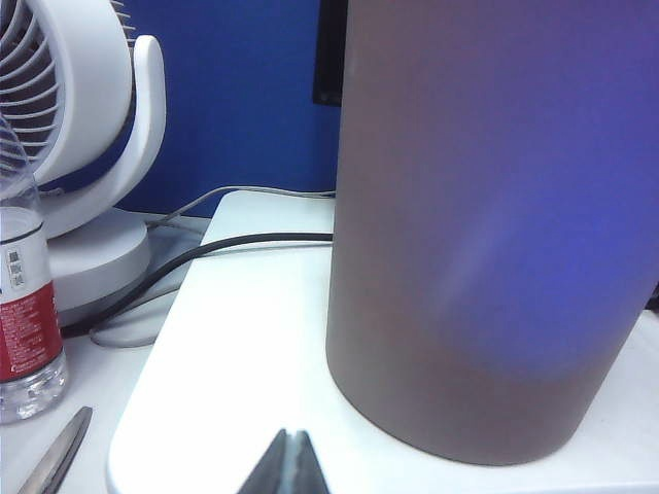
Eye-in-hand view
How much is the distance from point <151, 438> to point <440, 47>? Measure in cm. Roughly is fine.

Estimated: 22 centimetres.

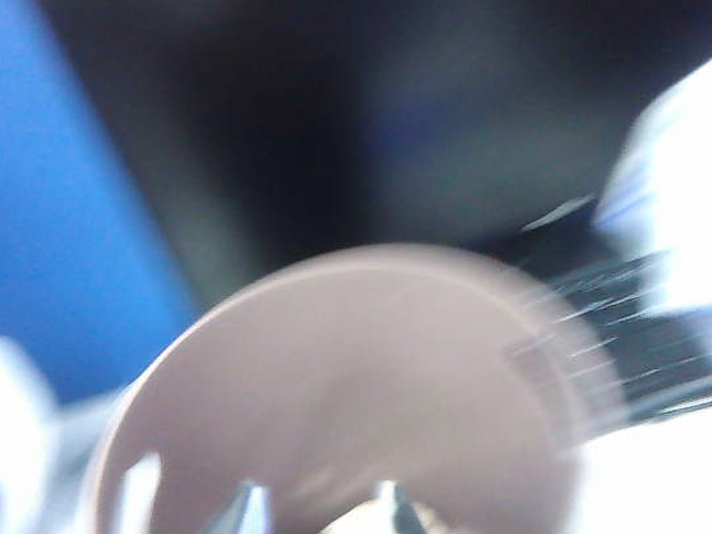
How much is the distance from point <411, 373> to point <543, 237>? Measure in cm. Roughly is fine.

Estimated: 28 centimetres.

